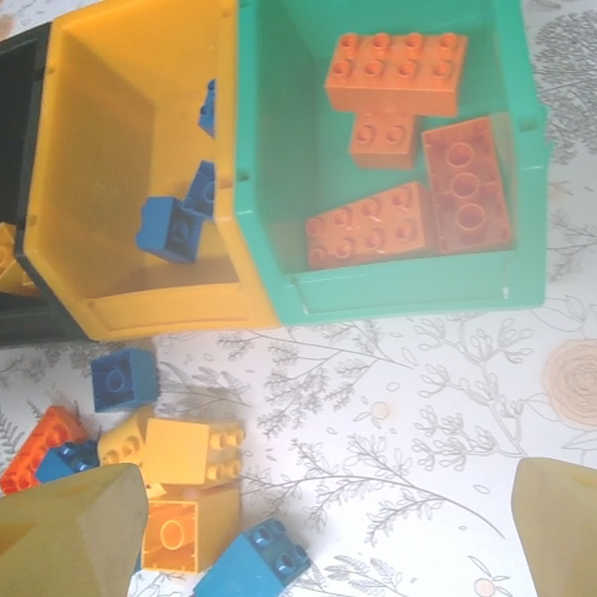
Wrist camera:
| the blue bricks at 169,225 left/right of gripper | left |
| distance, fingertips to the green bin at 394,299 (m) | 0.132 |
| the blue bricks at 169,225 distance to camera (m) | 0.274 |
